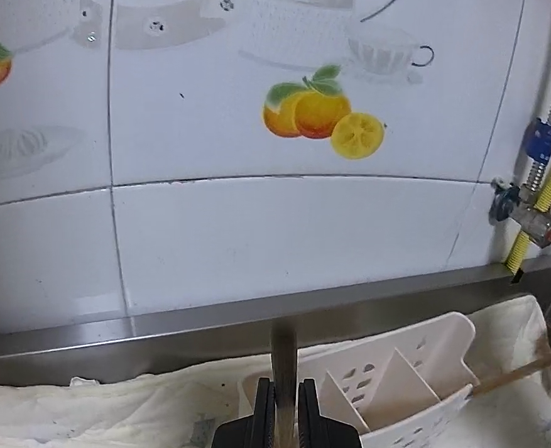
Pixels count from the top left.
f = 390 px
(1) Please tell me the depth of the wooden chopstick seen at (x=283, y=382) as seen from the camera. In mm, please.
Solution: Roughly 120 mm.
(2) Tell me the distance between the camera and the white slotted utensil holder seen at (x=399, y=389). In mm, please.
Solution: Estimated at 275 mm.
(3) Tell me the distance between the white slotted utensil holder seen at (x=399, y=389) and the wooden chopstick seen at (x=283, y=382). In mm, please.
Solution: Best guess: 198 mm.
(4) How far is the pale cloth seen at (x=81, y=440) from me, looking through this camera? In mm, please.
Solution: Somewhere near 258 mm.
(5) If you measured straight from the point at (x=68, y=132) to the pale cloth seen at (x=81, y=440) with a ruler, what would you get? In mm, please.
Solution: Roughly 244 mm.
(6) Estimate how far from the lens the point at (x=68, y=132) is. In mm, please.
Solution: Approximately 210 mm.
